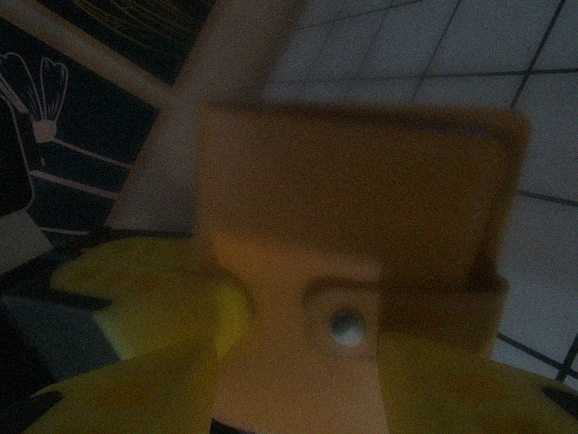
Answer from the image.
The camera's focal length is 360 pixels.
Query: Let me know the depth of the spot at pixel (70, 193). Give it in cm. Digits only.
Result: 56.8
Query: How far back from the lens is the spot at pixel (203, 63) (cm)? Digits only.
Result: 62.6
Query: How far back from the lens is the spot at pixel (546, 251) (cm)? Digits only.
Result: 23.7
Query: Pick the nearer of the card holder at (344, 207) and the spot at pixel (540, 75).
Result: card holder at (344, 207)
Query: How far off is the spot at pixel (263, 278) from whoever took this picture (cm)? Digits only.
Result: 10.1
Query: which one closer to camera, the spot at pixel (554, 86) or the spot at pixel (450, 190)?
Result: spot at pixel (450, 190)
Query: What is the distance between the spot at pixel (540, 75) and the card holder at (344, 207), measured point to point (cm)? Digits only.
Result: 28.8
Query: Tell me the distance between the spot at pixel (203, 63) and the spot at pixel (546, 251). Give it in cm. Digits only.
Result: 58.0
